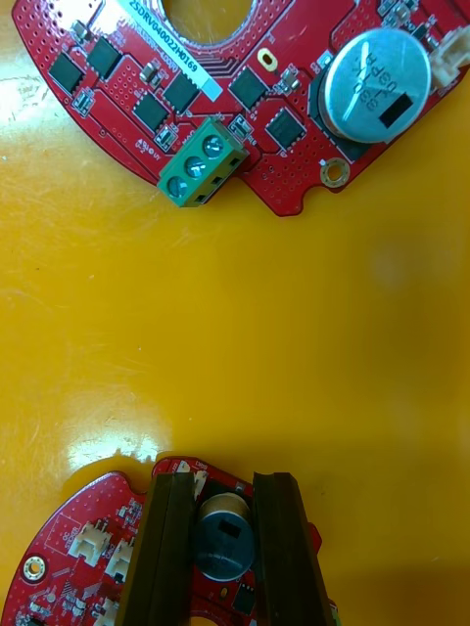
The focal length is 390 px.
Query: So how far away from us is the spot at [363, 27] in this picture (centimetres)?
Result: 7.0
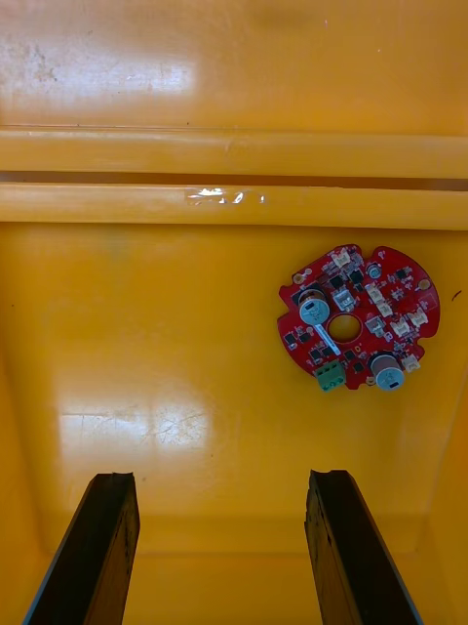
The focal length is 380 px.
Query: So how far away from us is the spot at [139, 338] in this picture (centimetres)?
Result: 23.9
